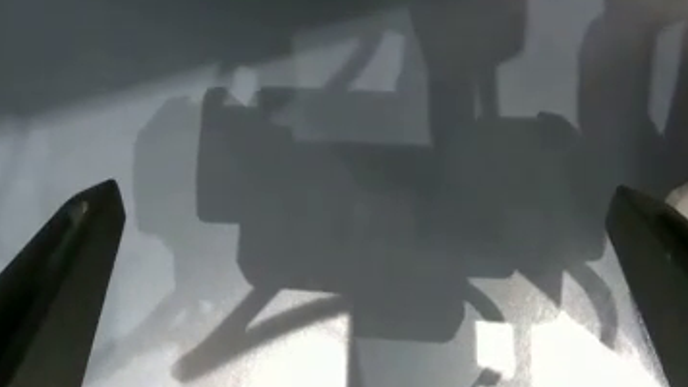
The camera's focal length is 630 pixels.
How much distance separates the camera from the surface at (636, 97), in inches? 7.1 inches
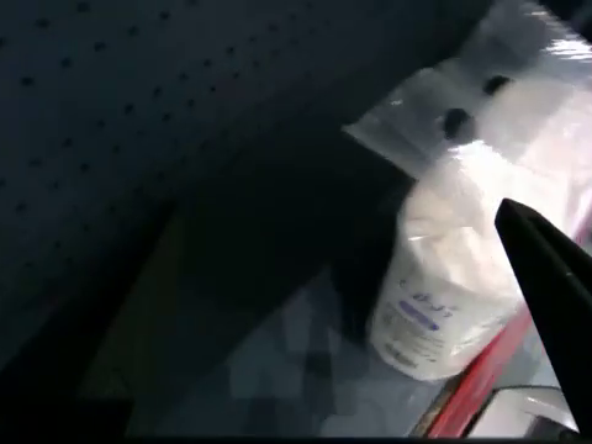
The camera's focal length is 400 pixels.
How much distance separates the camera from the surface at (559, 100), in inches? 7.5 inches
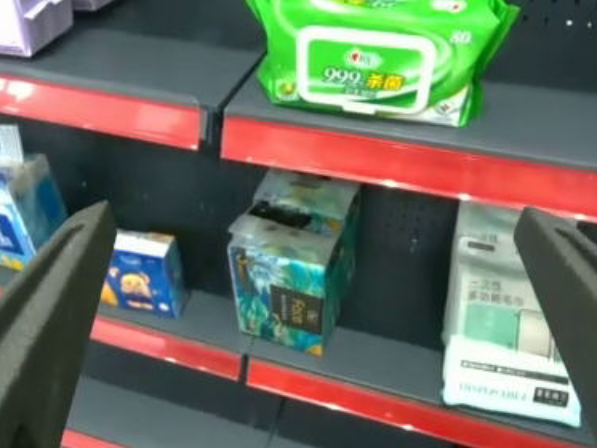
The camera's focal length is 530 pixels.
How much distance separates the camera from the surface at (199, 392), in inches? 42.2 inches
